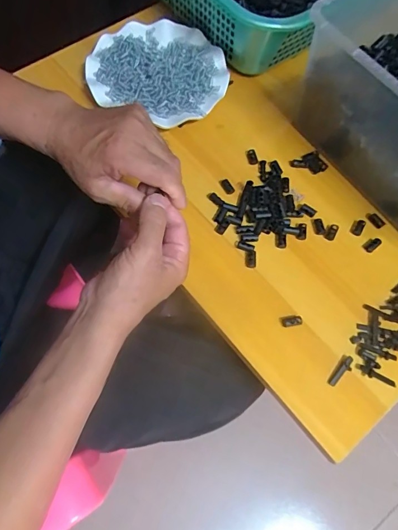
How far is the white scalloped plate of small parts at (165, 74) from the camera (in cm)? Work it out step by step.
Endpoints: (84, 74), (229, 74)
True size ≈ 19.5 cm
Apparent size = 229 − 84 = 145 px
Focal length ≈ 390 px
Distance from the camera = focal length × true size ÷ apparent size = 390 × 19.5 ÷ 145 = 52.4 cm
